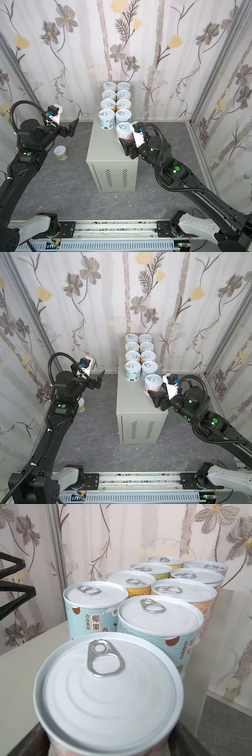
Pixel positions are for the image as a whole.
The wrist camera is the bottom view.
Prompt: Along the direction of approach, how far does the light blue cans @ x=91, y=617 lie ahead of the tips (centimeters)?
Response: approximately 9.0cm

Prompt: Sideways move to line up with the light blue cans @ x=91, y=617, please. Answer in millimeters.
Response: 15mm left

